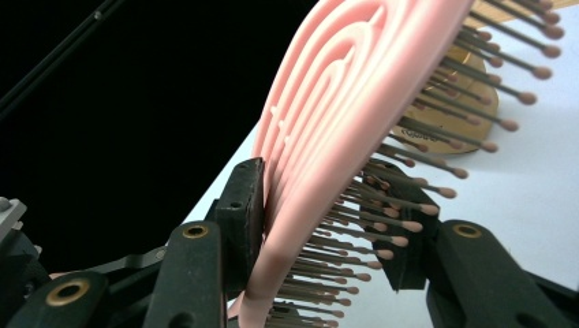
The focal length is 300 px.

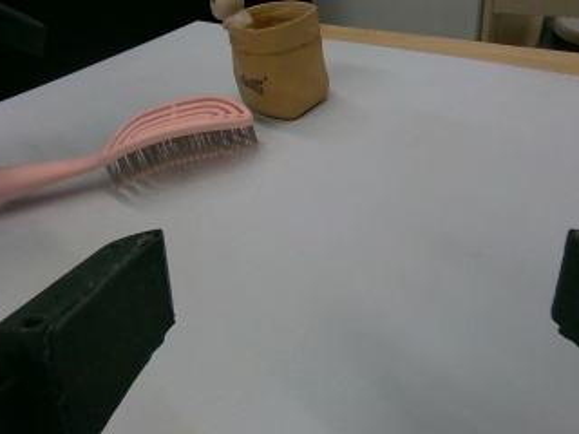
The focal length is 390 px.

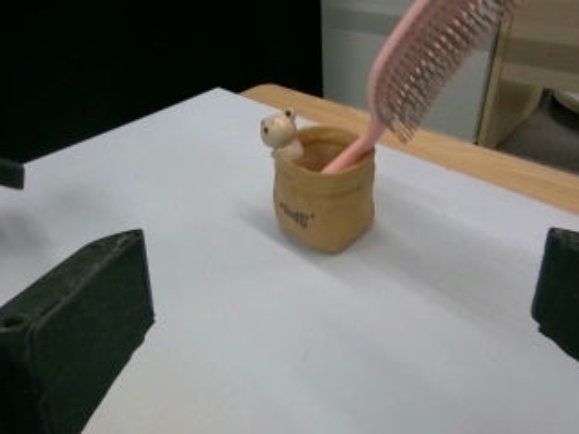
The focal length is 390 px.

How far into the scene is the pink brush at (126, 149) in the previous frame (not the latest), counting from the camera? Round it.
30cm
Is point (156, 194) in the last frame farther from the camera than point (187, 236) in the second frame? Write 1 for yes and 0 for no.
1
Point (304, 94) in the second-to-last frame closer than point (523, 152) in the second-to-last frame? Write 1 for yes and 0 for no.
0
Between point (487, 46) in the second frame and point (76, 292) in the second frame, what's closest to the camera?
point (76, 292) in the second frame
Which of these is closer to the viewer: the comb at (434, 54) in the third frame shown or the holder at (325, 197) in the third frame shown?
the comb
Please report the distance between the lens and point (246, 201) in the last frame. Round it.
38cm
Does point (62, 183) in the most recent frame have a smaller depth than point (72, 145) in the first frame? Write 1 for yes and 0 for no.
1
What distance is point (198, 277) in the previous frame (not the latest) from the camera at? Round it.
23cm
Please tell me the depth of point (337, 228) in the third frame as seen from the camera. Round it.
30cm
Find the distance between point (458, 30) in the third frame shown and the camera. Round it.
22cm
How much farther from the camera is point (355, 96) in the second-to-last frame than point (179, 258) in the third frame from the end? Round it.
29cm
